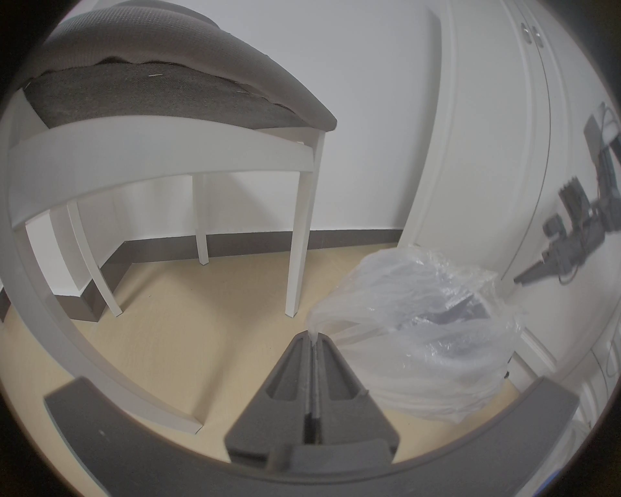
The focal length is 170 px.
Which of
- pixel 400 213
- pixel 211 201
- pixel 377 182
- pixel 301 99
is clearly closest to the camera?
pixel 301 99

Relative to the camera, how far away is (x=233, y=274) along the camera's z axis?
1.710 feet

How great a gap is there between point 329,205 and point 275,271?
0.344 metres

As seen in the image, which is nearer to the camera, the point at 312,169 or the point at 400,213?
the point at 312,169

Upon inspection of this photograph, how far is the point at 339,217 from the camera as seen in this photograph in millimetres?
732

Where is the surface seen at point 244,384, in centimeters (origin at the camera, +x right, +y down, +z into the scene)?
(-12.6, 26.0, 25.1)

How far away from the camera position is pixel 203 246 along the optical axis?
511mm

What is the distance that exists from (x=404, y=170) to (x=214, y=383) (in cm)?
105.5

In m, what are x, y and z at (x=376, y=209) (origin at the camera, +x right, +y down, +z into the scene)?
(0.330, -0.193, 0.795)

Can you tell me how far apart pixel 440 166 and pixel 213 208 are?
788mm

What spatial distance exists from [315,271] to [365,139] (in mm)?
565

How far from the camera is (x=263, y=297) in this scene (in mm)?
462

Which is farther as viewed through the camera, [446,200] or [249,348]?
[446,200]

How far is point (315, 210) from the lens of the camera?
674mm

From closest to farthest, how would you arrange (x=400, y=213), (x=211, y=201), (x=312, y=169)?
(x=312, y=169), (x=211, y=201), (x=400, y=213)

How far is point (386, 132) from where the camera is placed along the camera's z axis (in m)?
0.598

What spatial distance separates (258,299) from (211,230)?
30.6 centimetres

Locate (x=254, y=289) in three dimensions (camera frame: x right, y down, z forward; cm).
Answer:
(-17.2, 12.3, 48.5)

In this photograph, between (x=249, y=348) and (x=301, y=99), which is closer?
(x=301, y=99)

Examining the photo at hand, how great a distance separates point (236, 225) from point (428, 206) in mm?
694

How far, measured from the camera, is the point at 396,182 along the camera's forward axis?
75.4cm

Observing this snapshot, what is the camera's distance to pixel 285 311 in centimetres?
41.8

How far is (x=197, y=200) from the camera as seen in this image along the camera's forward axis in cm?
43.2
